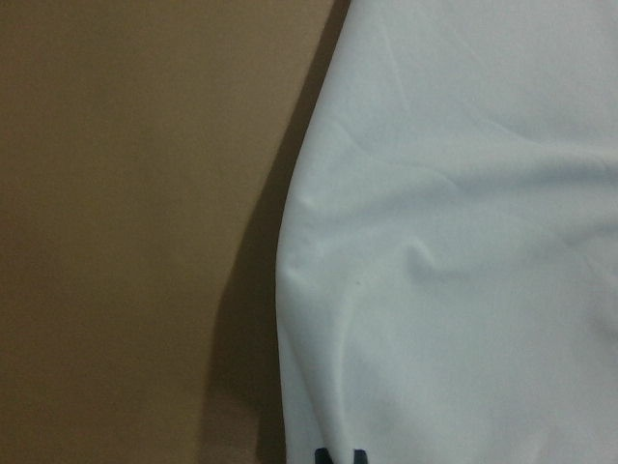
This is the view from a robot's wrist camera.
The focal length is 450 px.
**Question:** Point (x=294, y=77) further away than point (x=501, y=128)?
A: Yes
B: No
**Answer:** B

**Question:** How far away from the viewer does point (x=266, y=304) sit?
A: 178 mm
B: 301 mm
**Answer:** A

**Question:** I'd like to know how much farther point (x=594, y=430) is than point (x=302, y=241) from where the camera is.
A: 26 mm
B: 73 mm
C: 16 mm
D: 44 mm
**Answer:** B

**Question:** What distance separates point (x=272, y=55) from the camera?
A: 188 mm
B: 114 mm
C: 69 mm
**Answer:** A

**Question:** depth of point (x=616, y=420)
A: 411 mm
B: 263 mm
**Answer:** B

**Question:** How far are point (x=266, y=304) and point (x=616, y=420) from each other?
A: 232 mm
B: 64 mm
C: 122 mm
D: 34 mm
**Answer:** A

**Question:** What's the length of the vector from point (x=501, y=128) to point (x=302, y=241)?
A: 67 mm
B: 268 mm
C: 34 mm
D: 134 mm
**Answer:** D

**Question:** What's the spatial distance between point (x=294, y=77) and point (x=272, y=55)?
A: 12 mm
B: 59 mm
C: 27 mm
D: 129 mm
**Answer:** A

